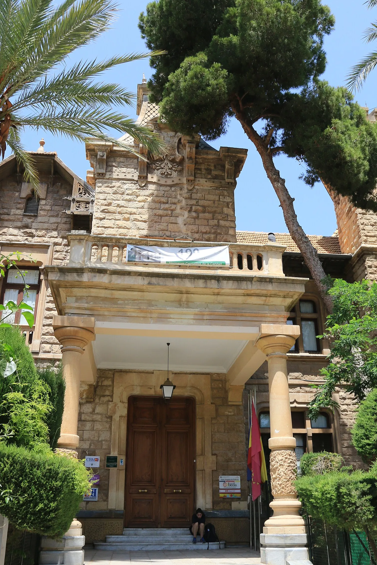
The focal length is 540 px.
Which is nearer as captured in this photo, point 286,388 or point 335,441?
point 286,388

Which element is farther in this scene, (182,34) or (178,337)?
(182,34)

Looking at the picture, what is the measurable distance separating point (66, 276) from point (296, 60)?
8.87 meters

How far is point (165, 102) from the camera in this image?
14.5 metres

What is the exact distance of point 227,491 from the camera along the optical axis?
1269 cm

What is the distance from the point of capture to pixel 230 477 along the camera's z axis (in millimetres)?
12795

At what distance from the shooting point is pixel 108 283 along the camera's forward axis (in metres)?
10.1

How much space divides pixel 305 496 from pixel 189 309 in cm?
392

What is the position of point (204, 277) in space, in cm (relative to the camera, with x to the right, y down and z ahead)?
(30, -10, 1040)

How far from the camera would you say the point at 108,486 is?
1240 centimetres

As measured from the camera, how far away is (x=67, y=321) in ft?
32.3

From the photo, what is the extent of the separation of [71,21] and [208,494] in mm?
10586

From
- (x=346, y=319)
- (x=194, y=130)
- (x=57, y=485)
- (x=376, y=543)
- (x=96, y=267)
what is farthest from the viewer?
(x=194, y=130)

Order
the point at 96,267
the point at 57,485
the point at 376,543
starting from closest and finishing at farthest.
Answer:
the point at 57,485, the point at 376,543, the point at 96,267

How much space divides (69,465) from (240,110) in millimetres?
12029

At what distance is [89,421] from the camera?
12862 mm

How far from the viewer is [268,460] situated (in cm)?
1399

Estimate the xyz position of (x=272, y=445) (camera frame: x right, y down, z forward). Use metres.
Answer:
(1.54, 2.99, 9.86)

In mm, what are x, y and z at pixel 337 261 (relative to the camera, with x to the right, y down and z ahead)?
(4567, -649, 16518)

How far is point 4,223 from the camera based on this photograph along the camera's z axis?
1454 centimetres

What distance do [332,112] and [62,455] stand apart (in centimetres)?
1178

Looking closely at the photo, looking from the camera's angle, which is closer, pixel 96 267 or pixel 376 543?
pixel 376 543

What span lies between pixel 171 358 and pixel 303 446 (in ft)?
14.0
